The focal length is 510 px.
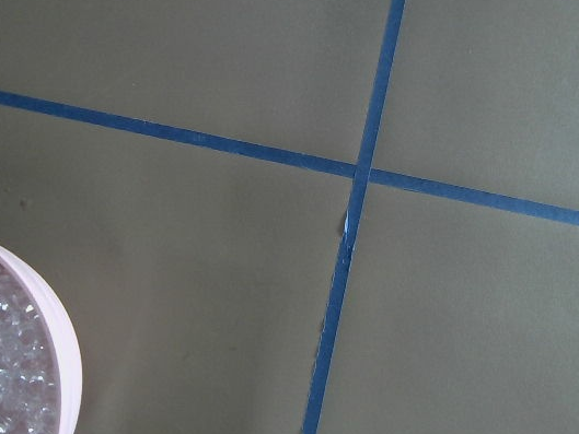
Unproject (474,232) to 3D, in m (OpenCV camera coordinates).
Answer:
(0.131, 0.011, 0.358)

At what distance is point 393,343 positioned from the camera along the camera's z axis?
35.2cm

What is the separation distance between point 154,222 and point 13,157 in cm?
11.5

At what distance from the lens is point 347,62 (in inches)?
14.59

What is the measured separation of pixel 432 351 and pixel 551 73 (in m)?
0.219

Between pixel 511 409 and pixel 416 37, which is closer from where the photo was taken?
pixel 511 409

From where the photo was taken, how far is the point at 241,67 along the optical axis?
0.372m

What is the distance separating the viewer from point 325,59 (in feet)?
1.218

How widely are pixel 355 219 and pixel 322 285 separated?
53 millimetres

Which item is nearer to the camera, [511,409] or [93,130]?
[511,409]

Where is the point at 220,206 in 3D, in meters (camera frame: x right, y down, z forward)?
(-0.049, -0.008, 0.363)

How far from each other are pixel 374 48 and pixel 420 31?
0.037 metres

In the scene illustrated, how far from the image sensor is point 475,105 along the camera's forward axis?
36.6 cm

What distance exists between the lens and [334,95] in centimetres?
36.9

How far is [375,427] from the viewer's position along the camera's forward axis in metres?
0.348

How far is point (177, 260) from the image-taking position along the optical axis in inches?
14.17

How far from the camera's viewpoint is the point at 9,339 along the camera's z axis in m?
0.309

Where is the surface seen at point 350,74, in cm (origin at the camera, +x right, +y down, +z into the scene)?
(4.5, -10.5, 37.0)

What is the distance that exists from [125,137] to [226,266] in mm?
120

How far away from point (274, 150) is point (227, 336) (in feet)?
0.445
